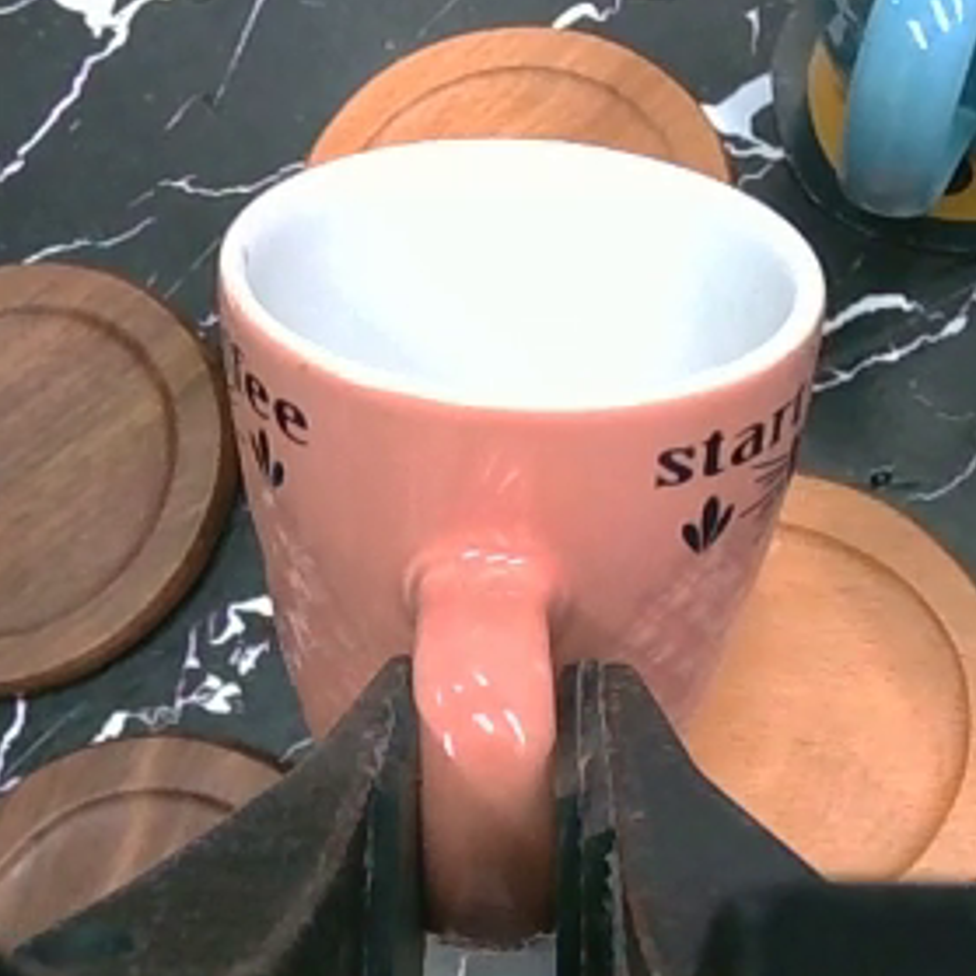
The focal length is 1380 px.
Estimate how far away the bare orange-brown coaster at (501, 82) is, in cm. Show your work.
Actual span ≈ 7.0 cm
Edge pixels: (357, 92), (696, 107)
Span in the image = √((696 - 357)² + (107 - 92)²) = 339 px
Depth = focal length · actual span / span in the image = 1380 · 7.0 / 339 = 28.5 cm
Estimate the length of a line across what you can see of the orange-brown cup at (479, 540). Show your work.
Actual span ≈ 5.5 cm
Edge pixels: (264, 540), (764, 540)
Span in the image = 764 - 264 = 500 px
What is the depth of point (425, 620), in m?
0.132
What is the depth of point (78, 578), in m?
0.257
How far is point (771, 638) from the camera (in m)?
0.241
